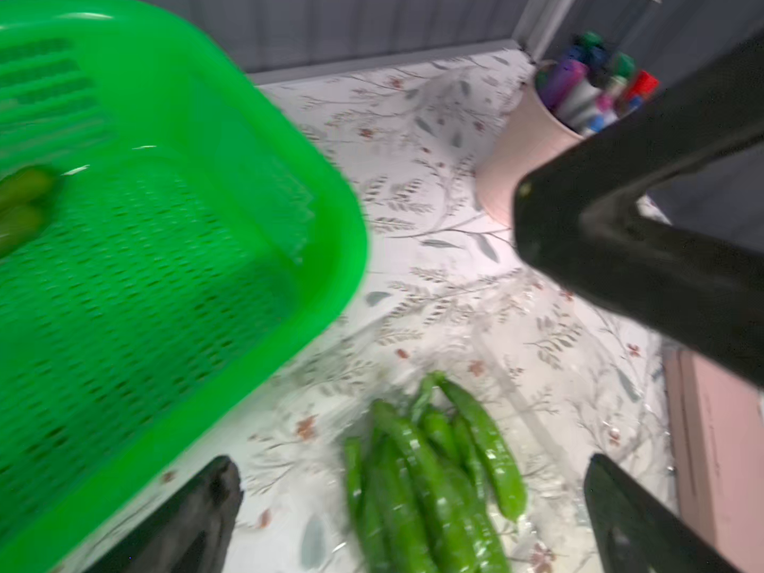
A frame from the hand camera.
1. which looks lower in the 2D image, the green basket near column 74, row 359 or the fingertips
the fingertips
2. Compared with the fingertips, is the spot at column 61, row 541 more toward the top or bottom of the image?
bottom
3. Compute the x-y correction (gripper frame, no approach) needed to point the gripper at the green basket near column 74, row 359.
left: 0.206 metres, then down: 0.058 metres
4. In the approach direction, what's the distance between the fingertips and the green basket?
roughly 0.111 metres
